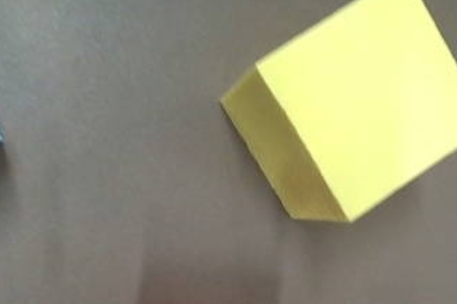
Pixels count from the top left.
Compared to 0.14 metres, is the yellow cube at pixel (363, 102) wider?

nope

